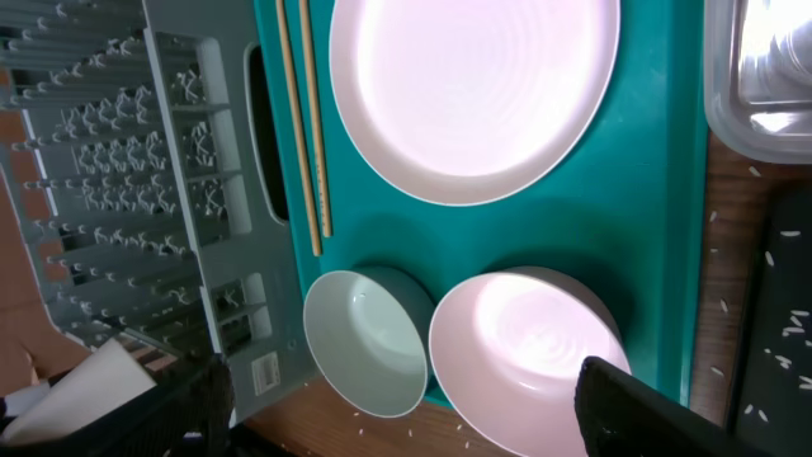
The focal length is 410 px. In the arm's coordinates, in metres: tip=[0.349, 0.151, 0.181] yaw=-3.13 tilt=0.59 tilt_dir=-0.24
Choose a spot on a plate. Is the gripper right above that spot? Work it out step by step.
Plate: pixel (470, 78)
Spot straight below the gripper: (574, 211)
Gap right in the picture ≈ -0.070 m
Gap up in the picture ≈ 0.077 m
Picture right, in the arm's axes = (cos(yaw), sin(yaw)) = (cos(-3.13), sin(-3.13)) = (-1.000, -0.012)
Picture up, in the arm's axes = (-sin(yaw), cos(yaw)) = (0.012, -1.000)
Move = gap right · picture right + gap up · picture up = -0.070 · (-1.000, -0.012) + 0.077 · (0.012, -1.000) = (0.071, -0.076) m
Goal = tip + move = (0.349, 0.151) + (0.071, -0.076) = (0.420, 0.075) m
Distance to move = √(0.071² + (-0.076)²) = 0.104 m
Lined up (within 0.02 m)? 0.104 ≥ 0.02, so no
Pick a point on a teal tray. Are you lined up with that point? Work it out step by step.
Teal tray: pixel (602, 222)
Spot straight below the gripper: (574, 211)
Gap right in the picture ≈ 0.016 m
Gap up in the picture ≈ -0.004 m
Picture right, in the arm's axes = (cos(yaw), sin(yaw)) = (cos(-3.13), sin(-3.13)) = (-1.000, -0.012)
Picture up, in the arm's axes = (-sin(yaw), cos(yaw)) = (0.012, -1.000)
Move = gap right · picture right + gap up · picture up = 0.016 · (-1.000, -0.012) + (-0.004) · (0.012, -1.000) = (-0.016, 0.004) m
Goal = tip + move = (0.349, 0.151) + (-0.016, 0.004) = (0.333, 0.155) m
Distance to move = √((-0.016)² + 0.004²) = 0.016 m
Lined up (within 0.02 m)? 0.016 < 0.02, so yes
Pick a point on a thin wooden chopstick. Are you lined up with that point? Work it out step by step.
Thin wooden chopstick: pixel (294, 103)
Spot straight below the gripper: (574, 211)
Gap right in the picture ≈ -0.229 m
Gap up in the picture ≈ 0.063 m
Picture right, in the arm's axes = (cos(yaw), sin(yaw)) = (cos(-3.13), sin(-3.13)) = (-1.000, -0.012)
Picture up, in the arm's axes = (-sin(yaw), cos(yaw)) = (0.012, -1.000)
Move = gap right · picture right + gap up · picture up = -0.229 · (-1.000, -0.012) + 0.063 · (0.012, -1.000) = (0.230, -0.060) m
Goal = tip + move = (0.349, 0.151) + (0.230, -0.060) = (0.579, 0.091) m
Distance to move = √(0.230² + (-0.060)²) = 0.238 m
Lined up (within 0.02 m)? 0.238 ≥ 0.02, so no
